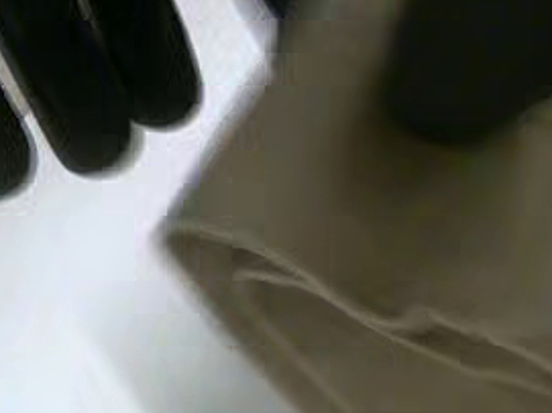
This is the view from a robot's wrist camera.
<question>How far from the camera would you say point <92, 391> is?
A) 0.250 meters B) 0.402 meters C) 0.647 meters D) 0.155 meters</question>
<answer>A</answer>
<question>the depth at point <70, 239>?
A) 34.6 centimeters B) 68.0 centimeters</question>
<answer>A</answer>
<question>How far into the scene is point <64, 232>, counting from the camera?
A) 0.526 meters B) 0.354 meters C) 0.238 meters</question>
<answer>B</answer>
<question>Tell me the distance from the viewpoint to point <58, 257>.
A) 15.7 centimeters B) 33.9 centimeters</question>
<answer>B</answer>
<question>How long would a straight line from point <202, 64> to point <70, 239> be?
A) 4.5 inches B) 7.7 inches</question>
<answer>A</answer>
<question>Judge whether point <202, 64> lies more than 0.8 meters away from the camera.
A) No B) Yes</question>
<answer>A</answer>
